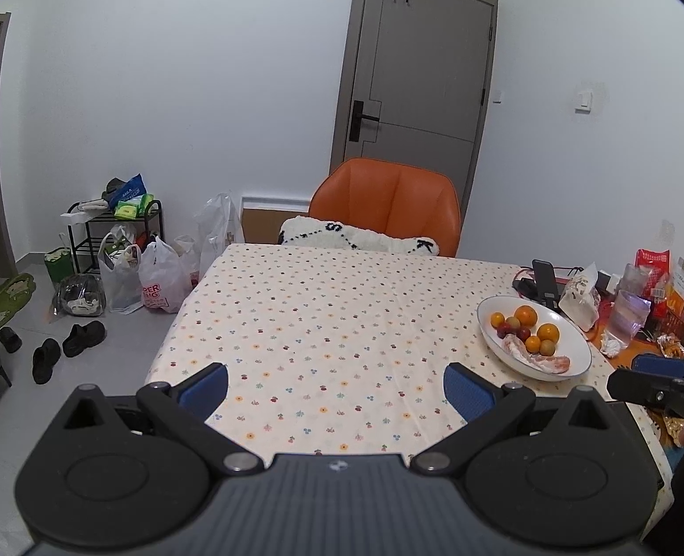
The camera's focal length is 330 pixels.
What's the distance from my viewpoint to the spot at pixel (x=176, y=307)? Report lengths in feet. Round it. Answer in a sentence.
The camera sees the spot at pixel (x=176, y=307) at a depth of 5 feet.
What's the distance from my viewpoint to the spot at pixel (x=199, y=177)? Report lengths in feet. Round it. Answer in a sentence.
The camera sees the spot at pixel (x=199, y=177) at a depth of 6 feet.
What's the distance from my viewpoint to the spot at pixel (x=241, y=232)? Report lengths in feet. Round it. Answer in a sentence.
The camera sees the spot at pixel (x=241, y=232) at a depth of 6 feet.
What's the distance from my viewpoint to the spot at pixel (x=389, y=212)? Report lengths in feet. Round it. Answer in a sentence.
The camera sees the spot at pixel (x=389, y=212) at a depth of 3 feet.
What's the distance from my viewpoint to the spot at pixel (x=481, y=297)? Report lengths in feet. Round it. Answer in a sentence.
The camera sees the spot at pixel (x=481, y=297) at a depth of 2 feet.
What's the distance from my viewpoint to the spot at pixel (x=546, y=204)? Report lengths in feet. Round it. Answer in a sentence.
The camera sees the spot at pixel (x=546, y=204) at a depth of 4 feet.
